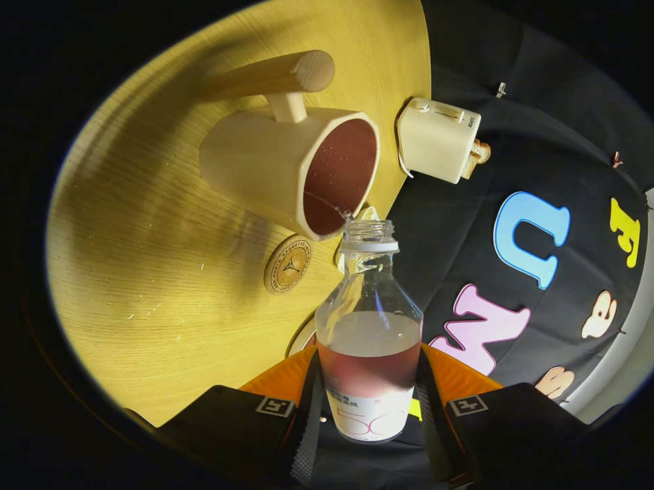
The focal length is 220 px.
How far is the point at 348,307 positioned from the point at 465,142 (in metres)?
0.404

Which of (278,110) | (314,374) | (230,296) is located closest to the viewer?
(278,110)

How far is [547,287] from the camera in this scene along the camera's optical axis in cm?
44.6

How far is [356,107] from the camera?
0.253 meters

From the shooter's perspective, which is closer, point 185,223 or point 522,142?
point 185,223

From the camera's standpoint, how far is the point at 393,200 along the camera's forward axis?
63.0 cm

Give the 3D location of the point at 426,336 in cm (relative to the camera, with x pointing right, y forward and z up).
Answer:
(29.5, 58.5, -32.6)

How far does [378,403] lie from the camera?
0.091 meters

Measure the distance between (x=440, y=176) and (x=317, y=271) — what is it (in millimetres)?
392

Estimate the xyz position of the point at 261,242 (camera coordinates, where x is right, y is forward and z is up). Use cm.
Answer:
(-6.8, 22.3, 0.4)

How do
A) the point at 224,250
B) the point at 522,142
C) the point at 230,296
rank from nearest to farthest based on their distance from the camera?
the point at 224,250, the point at 230,296, the point at 522,142

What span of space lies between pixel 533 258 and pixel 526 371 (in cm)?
49.9

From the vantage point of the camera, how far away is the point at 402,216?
0.660 meters

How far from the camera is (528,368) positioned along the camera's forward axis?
0.424 m

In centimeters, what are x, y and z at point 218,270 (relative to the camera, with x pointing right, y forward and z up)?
(-9.9, 18.4, -2.5)

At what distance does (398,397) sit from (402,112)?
0.496m

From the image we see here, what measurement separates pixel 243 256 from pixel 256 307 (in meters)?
0.083

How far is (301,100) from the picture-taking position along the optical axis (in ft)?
0.239

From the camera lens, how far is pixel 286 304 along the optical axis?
31.2 centimetres

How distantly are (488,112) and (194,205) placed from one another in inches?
42.74

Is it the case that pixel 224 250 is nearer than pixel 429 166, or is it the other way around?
pixel 224 250

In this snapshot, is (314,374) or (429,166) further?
(429,166)

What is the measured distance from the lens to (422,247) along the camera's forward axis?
0.625m
